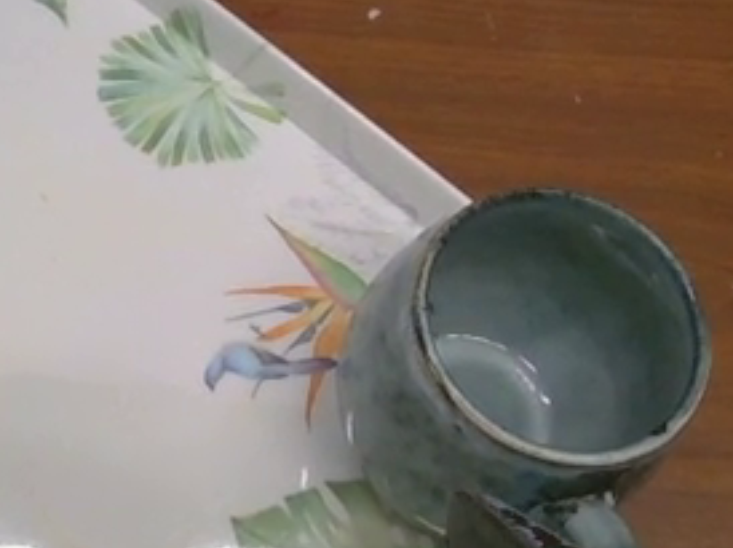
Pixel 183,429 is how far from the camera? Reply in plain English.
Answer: Somewhere near 33.6 centimetres.
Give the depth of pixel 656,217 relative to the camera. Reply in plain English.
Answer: Roughly 41.6 centimetres from the viewpoint.
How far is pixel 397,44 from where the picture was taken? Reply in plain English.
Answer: Somewhere near 43.4 centimetres.
